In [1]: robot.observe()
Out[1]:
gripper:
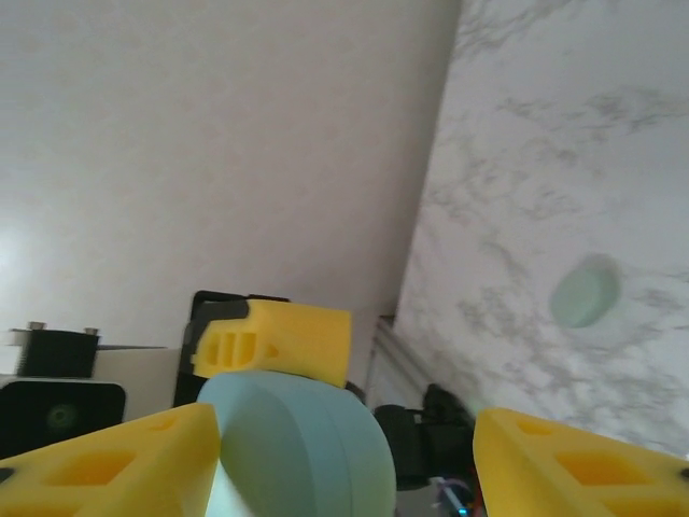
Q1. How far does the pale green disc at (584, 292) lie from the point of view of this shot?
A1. 39.2 cm

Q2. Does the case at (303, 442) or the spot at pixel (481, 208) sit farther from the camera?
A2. the spot at pixel (481, 208)

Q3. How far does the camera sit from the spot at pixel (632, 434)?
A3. 34.1 cm

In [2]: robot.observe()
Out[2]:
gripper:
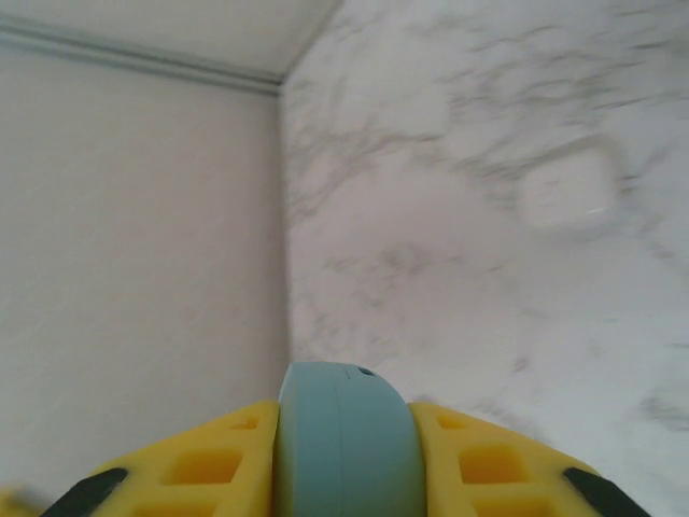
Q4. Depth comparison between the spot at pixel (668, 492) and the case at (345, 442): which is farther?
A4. the spot at pixel (668, 492)

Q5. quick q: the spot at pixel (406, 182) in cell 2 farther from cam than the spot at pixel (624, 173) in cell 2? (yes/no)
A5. yes

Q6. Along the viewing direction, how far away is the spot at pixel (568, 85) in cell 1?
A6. 43.3 cm

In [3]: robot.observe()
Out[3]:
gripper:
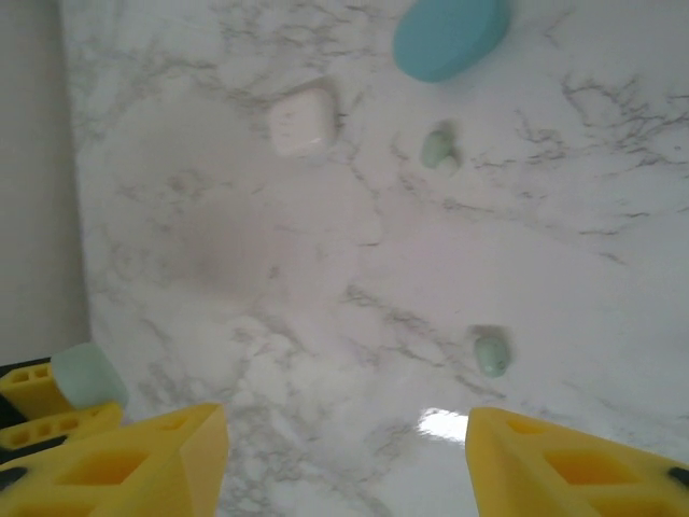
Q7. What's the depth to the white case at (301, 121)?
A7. 29.4 cm

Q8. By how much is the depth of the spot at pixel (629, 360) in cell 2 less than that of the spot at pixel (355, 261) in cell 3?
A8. 6.6 cm

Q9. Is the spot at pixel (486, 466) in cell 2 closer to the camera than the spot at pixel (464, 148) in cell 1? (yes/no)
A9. yes

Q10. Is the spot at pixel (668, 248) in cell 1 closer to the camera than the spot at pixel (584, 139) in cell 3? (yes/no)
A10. no

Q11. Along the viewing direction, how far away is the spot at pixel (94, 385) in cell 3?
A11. 26.9 cm

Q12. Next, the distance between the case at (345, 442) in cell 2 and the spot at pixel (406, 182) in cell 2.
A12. 36.8 cm

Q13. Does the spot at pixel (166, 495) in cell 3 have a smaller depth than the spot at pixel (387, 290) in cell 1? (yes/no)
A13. yes

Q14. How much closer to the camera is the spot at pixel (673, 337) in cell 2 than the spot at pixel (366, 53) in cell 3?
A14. 6.4 cm

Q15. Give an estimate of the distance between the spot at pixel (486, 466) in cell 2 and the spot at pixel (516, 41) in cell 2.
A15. 31.4 cm

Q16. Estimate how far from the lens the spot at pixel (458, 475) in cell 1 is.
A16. 50.4 cm

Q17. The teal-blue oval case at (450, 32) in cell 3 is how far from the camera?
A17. 21.3 cm

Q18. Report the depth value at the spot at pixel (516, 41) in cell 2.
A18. 30.0 cm

